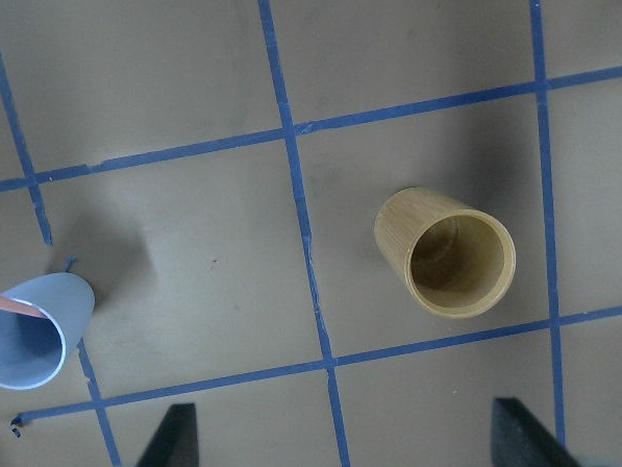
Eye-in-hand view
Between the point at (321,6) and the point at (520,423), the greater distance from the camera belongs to the point at (321,6).
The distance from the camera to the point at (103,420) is 51 cm.
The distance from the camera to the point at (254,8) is 42 cm.
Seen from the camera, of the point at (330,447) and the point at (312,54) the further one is the point at (330,447).
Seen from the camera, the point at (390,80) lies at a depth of 44 cm.
